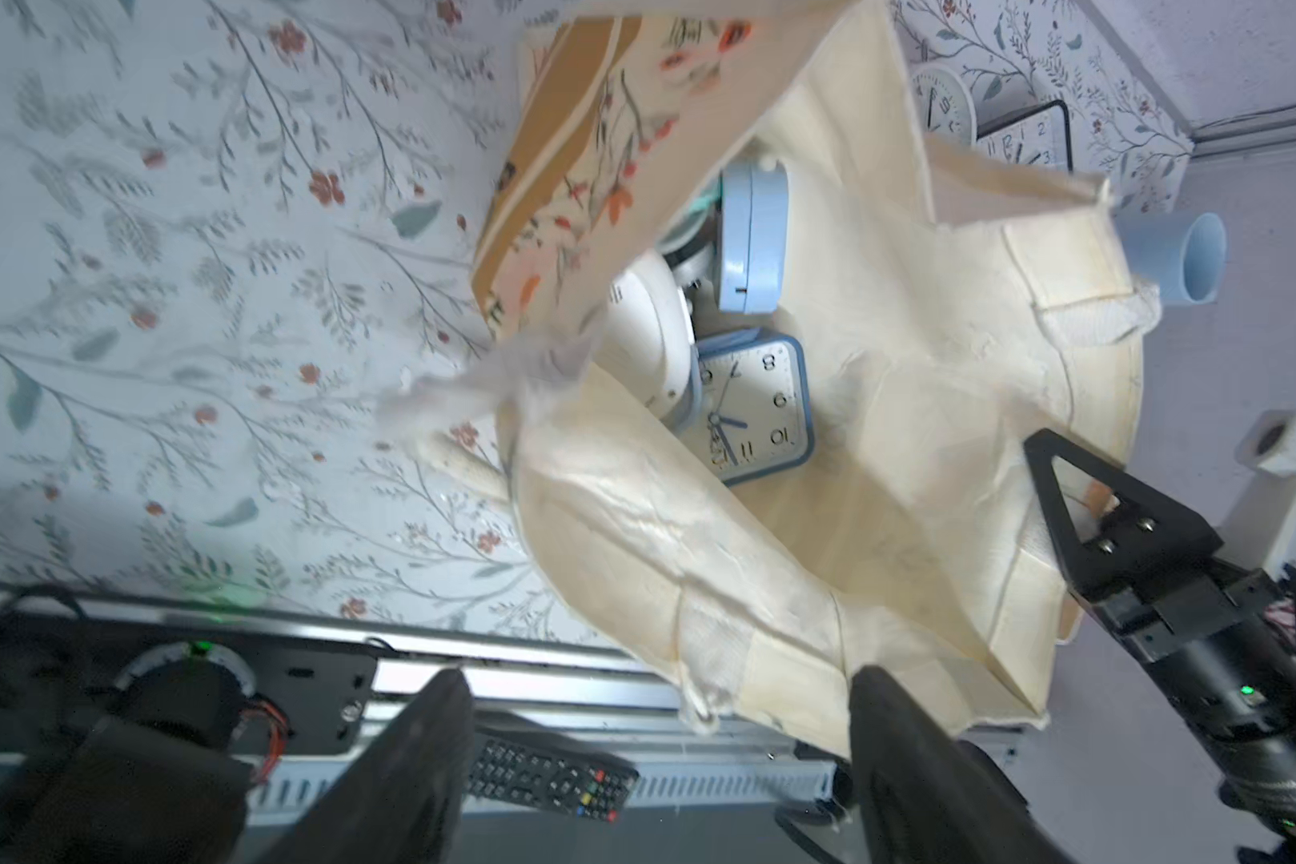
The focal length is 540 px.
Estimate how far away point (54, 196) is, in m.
0.28
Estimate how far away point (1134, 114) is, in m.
0.61
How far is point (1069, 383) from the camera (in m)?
0.31
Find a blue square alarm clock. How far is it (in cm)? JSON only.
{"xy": [755, 407], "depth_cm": 41.5}
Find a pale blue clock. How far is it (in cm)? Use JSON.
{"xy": [752, 238], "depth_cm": 32.2}
